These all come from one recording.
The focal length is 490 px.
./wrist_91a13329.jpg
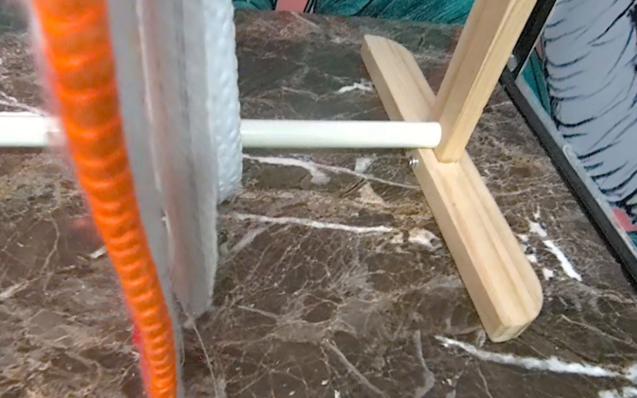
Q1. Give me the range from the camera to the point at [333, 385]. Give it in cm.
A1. 18.8 cm.

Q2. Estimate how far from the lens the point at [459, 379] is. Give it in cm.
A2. 20.1 cm.

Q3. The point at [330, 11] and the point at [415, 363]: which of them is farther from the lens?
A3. The point at [330, 11].

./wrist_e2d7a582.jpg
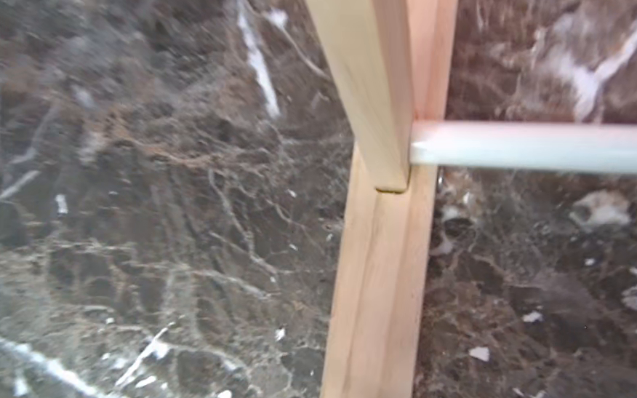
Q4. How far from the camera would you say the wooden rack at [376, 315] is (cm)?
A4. 16.4 cm.

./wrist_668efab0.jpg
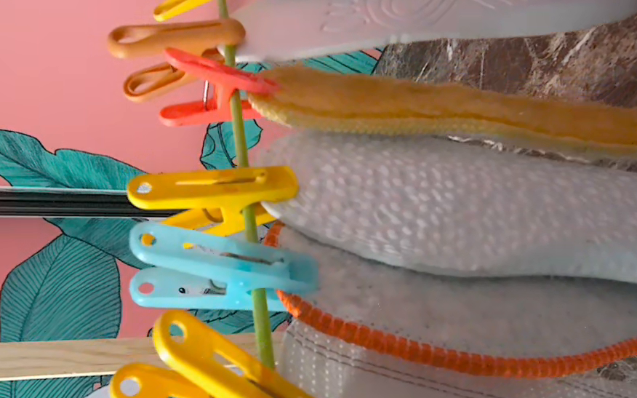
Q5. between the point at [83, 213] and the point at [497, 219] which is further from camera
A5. The point at [83, 213].

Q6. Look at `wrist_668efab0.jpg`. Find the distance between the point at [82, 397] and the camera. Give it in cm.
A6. 72.6 cm.

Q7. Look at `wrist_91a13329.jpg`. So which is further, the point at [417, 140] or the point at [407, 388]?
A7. The point at [417, 140].

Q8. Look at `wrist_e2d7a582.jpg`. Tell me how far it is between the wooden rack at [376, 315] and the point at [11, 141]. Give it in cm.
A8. 20.0 cm.

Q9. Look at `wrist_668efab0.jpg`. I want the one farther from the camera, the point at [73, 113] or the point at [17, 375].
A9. The point at [73, 113].

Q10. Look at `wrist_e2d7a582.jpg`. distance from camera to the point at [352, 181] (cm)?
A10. 18.0 cm.

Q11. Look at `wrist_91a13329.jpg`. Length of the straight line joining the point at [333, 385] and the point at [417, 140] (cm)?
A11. 14.3 cm.

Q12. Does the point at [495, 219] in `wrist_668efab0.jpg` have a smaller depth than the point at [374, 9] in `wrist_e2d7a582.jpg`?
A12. No.

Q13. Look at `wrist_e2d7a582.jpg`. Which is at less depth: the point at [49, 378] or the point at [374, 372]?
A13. The point at [374, 372].

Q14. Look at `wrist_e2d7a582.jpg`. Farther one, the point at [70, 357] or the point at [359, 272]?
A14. The point at [70, 357].

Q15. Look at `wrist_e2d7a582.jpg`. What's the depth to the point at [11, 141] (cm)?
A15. 24.0 cm.

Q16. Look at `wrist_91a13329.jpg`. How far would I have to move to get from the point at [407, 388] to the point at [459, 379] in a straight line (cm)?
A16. 2.4 cm.

